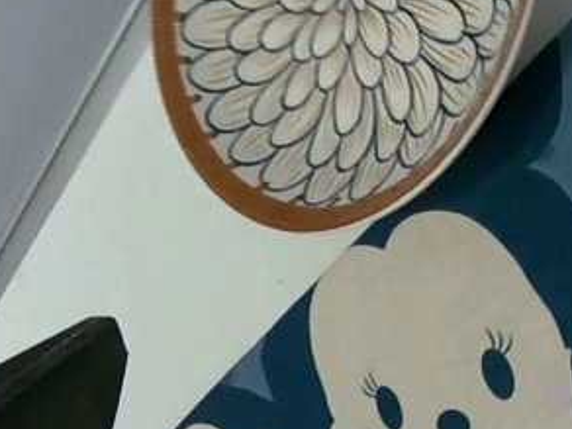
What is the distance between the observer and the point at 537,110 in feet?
0.879

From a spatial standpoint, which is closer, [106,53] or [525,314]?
[525,314]

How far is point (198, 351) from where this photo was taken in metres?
0.412

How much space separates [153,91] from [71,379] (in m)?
0.330

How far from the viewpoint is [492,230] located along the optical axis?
283 millimetres

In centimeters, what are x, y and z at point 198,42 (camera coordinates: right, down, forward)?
(-4.1, -8.1, 37.0)

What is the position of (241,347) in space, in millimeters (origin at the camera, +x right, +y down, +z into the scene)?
(-21, 66, 387)

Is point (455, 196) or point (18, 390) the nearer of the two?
point (18, 390)

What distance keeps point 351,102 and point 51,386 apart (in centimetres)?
22.9

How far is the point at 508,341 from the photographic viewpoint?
0.279 m

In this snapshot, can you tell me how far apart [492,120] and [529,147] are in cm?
1.9

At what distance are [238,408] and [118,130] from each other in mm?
181

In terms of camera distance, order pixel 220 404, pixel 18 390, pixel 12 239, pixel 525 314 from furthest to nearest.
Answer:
pixel 12 239
pixel 220 404
pixel 525 314
pixel 18 390

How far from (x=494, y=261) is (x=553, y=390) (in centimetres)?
5.1

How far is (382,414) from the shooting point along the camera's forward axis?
1.057 feet

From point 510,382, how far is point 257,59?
184 mm

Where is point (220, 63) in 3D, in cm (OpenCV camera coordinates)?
(-3.0, -7.1, 36.8)

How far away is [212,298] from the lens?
403 mm

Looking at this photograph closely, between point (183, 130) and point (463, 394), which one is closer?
point (463, 394)

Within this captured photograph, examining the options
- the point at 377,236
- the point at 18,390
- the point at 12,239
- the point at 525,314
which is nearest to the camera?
the point at 18,390

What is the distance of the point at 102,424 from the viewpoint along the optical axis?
0.457 feet

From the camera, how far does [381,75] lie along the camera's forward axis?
313mm

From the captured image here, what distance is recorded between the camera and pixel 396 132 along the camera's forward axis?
305 mm
